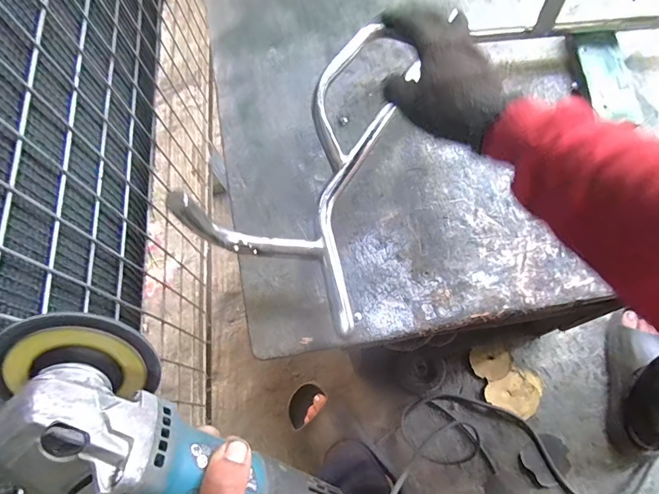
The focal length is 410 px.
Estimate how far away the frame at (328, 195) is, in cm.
42.9
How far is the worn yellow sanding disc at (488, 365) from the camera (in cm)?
84.1
